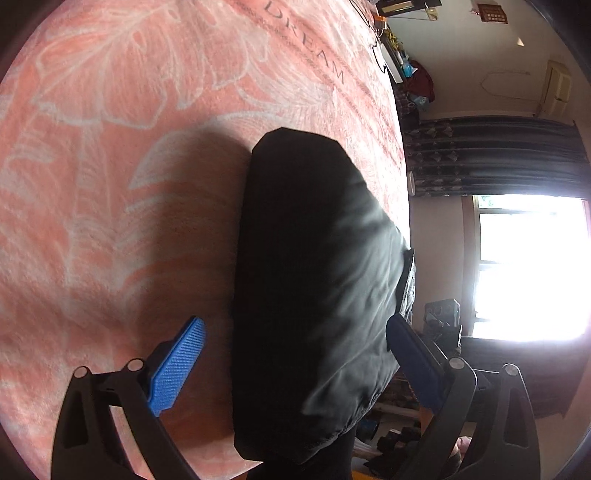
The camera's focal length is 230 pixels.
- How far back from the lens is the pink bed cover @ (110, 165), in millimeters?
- About 83 mm.
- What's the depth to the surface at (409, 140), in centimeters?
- About 212.6 cm.
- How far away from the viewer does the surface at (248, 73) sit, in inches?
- About 5.9 in.
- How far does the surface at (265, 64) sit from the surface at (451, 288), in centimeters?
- About 243.7 cm.
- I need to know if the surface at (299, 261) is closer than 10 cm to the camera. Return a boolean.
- False
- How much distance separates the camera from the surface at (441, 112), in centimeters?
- About 188.8 cm.
